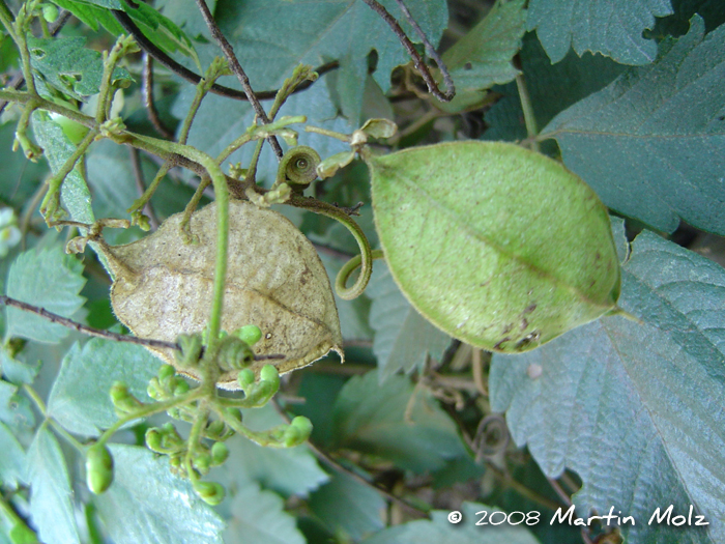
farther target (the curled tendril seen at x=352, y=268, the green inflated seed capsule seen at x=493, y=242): curled tendril
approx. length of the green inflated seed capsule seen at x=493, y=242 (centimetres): 3.8
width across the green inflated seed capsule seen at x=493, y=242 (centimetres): 2.6
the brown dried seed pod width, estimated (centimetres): 2.7
